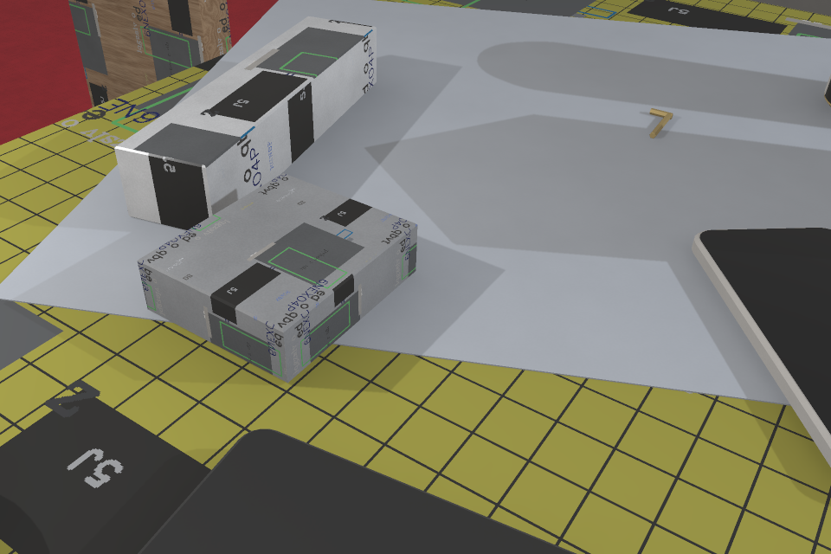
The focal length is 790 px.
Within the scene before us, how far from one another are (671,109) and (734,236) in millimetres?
153

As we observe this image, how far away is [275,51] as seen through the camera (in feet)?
1.44

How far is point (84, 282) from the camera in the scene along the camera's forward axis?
1.070 ft

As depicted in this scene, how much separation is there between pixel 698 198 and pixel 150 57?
65.98 inches

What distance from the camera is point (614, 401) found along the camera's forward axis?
28.2 cm

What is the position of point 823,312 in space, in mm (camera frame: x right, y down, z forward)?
(161, 14, 312)

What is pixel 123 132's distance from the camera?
436 mm

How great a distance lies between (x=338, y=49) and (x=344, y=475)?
281mm

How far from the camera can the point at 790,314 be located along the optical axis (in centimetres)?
31.0

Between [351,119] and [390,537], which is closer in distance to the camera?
[390,537]

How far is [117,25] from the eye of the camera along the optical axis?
6.006ft

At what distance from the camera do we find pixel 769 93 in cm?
50.7

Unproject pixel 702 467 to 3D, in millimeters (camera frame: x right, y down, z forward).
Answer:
(94, 62, 259)

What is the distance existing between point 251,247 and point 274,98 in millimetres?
114

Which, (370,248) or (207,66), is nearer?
(370,248)

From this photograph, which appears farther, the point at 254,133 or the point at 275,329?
the point at 254,133

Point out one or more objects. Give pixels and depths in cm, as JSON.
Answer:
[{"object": "box", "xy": [280, 273], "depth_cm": 29.3}]

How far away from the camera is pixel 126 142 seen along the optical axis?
348 mm
